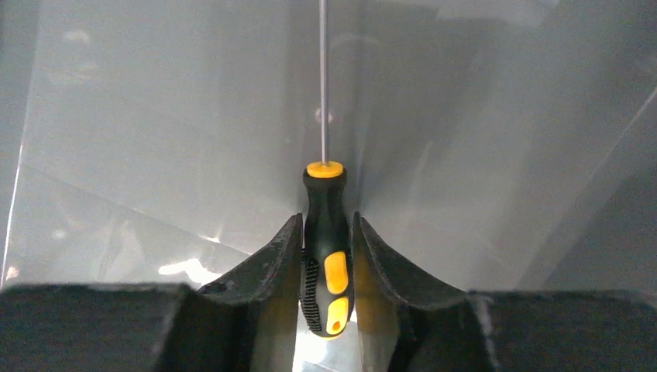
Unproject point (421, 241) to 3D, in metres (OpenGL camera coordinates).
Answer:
(0.044, -0.027, -0.164)

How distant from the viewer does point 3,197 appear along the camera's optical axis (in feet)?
0.53

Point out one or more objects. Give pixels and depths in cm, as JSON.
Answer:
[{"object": "black-and-yellow handle", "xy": [327, 248], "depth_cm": 13.4}, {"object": "thin shaft", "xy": [323, 77], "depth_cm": 14.1}]

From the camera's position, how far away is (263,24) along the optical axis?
136mm

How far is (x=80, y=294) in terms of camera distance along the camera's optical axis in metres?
0.03

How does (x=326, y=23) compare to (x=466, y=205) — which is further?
(x=466, y=205)

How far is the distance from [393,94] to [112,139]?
5.02 inches

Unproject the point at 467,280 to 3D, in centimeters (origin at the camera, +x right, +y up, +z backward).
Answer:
(7.0, -4.8, -17.0)

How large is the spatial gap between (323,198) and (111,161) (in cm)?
10.2

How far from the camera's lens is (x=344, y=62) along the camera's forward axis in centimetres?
14.0

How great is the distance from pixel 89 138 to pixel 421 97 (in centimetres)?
15.0

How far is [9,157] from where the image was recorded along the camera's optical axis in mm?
156

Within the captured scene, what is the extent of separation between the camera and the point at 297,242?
0.12 m

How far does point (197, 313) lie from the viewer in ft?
0.13

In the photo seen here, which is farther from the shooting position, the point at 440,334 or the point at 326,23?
the point at 326,23

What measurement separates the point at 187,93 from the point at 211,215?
5.7 cm

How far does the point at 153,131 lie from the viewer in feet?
0.49

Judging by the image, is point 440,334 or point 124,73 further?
point 124,73
